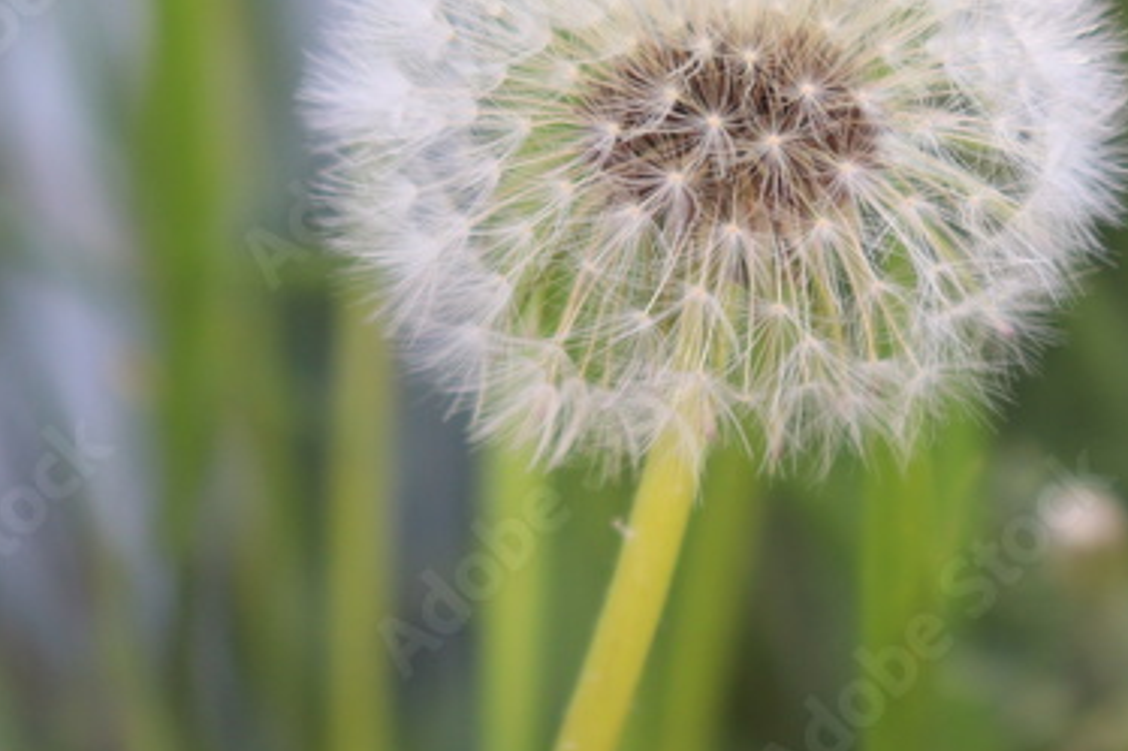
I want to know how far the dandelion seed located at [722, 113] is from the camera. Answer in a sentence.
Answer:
The camera sees the dandelion seed located at [722, 113] at a depth of 22.6 centimetres.
